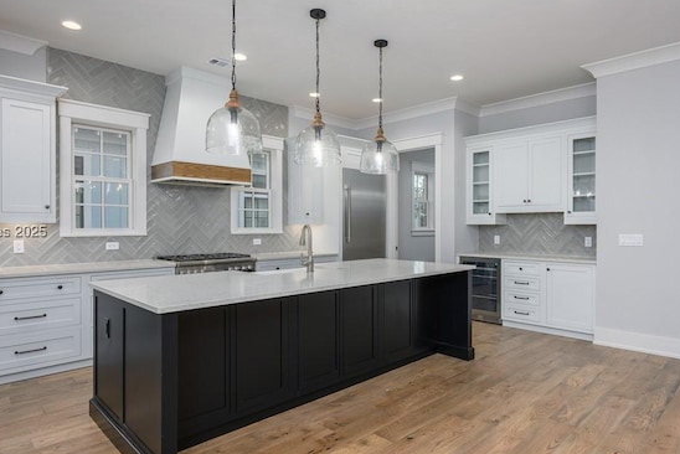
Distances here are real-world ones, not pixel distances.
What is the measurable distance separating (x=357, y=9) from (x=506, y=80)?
245 centimetres

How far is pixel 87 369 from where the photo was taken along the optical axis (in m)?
3.89

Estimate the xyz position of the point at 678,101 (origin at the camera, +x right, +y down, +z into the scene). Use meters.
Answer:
(3.16, -1.18, 4.05)

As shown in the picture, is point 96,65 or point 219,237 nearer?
point 96,65

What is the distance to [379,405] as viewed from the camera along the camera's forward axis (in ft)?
9.97

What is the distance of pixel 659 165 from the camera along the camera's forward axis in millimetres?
4149

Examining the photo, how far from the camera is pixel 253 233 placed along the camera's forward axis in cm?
575

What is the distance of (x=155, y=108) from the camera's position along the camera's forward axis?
484 cm

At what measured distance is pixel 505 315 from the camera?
5451 mm

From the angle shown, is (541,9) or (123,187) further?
(123,187)

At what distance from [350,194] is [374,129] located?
1201mm

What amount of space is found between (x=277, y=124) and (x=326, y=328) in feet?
12.0

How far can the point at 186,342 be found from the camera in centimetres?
242

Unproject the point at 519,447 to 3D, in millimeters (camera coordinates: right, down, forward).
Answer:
(1021, 1255, 2451)

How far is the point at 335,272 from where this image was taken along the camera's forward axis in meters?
3.45

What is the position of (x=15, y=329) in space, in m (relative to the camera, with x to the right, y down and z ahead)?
(-2.59, 0.82, 3.53)

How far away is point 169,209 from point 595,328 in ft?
15.8

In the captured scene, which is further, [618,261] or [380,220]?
[380,220]

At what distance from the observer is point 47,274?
3674 mm

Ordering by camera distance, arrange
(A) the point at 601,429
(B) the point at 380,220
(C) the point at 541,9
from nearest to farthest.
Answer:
1. (A) the point at 601,429
2. (C) the point at 541,9
3. (B) the point at 380,220

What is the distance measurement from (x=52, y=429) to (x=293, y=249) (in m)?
3.78

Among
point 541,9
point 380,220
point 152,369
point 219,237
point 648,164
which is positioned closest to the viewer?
point 152,369

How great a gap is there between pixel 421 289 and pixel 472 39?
2309mm
